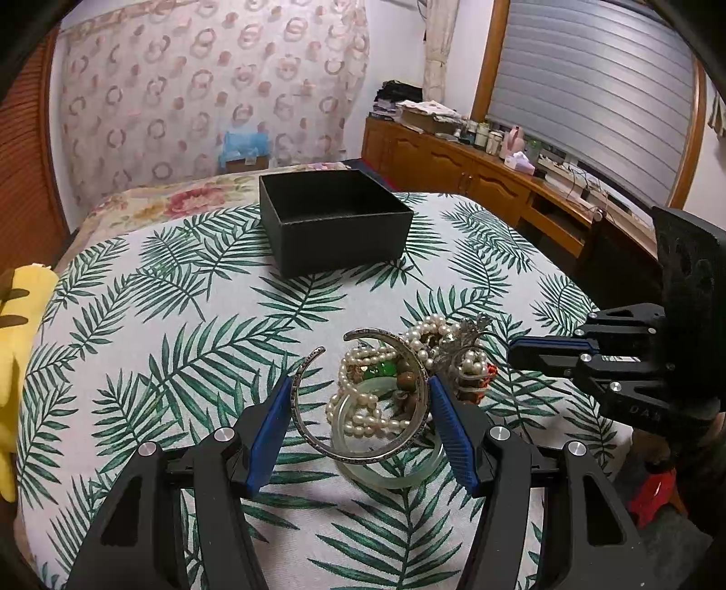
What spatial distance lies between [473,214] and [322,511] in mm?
460

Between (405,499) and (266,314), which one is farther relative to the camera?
(266,314)

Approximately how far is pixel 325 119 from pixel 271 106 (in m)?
0.431

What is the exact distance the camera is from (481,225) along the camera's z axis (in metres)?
0.401

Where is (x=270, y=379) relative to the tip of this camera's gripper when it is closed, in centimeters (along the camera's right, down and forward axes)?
(-6.1, 1.2, 4.4)

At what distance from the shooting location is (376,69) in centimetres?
161.7

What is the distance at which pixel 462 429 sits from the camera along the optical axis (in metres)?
0.081

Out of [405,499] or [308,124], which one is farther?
[308,124]

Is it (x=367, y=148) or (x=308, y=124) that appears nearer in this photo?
(x=308, y=124)

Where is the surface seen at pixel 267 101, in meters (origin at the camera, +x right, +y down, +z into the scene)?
(-0.676, -1.479, 1.504)

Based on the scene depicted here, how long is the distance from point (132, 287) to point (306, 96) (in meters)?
2.074

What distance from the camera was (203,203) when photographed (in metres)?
0.929

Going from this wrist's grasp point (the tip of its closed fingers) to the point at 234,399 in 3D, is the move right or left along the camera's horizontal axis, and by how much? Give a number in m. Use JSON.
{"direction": "left", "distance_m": 0.081}

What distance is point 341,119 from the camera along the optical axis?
1829mm

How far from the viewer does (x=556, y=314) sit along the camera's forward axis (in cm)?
27.4

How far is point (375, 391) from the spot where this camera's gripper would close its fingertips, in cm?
4.2

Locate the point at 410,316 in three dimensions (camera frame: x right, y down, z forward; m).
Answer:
(0.041, 0.006, 0.235)

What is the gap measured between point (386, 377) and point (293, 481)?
0.281ft

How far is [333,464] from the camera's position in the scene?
141 millimetres

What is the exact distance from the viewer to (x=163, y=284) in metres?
0.216

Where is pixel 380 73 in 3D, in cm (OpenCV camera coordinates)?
(14.8, -189.8, 165.4)

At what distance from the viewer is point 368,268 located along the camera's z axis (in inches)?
10.73

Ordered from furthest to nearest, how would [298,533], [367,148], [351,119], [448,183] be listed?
[367,148]
[351,119]
[448,183]
[298,533]

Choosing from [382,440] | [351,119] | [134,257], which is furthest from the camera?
[351,119]

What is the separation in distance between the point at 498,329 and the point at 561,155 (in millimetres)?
1745

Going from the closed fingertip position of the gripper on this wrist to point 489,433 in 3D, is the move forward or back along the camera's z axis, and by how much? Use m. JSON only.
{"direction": "back", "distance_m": 0.057}

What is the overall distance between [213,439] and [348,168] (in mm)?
1526
